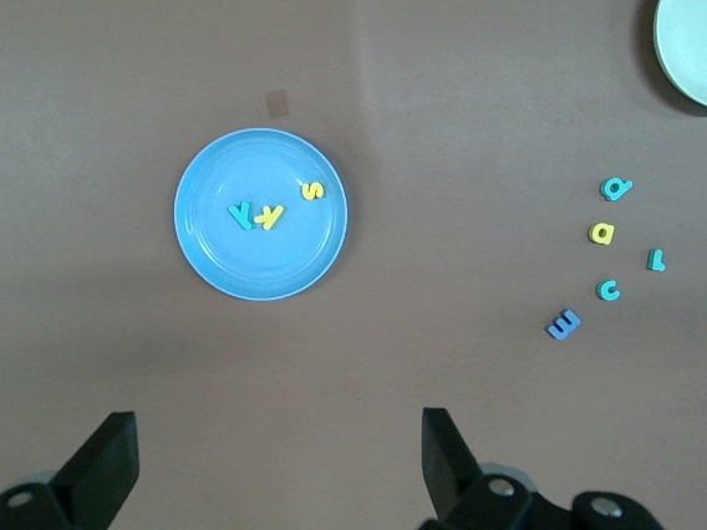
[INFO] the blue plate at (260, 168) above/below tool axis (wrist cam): up 11 cm
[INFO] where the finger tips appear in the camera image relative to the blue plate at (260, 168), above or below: below
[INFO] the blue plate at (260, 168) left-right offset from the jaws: left 5 cm
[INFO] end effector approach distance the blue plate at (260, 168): 41 cm
